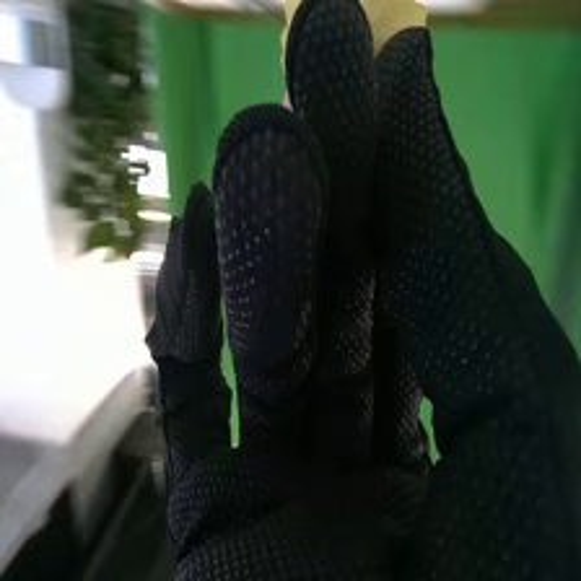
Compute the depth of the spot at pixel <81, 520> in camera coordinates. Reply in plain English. Looks like 2.68 m.
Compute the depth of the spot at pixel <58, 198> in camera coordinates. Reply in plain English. Looks like 2.35 m.
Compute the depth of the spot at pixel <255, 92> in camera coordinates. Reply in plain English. Looks like 1.22 m.
